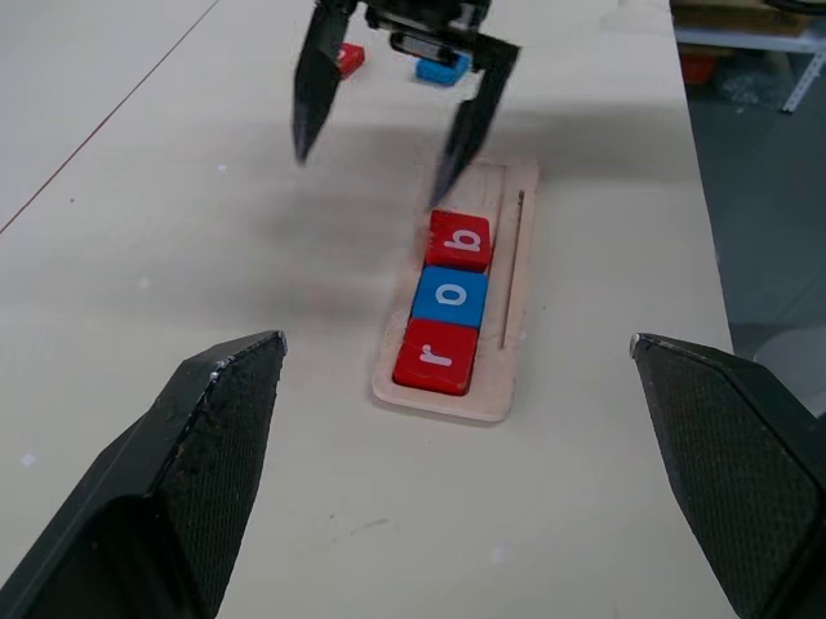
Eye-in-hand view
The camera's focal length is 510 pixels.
**Question:** In the robot's view, is the blue block near (452, 295) narrower than 20 mm?
**Answer:** nope

**Question:** Is the red block near (436, 353) too wide for fingers limited to a 20 mm opening?
**Answer:** yep

